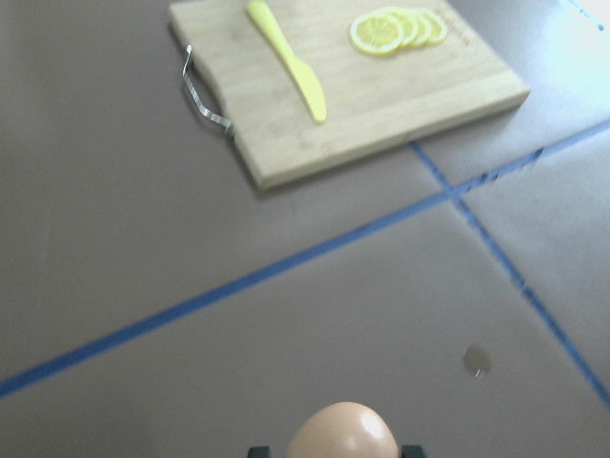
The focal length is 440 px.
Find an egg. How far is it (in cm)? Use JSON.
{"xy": [346, 429], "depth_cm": 14.5}
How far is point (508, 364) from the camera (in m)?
0.326
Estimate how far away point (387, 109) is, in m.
0.414
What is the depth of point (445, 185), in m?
0.402
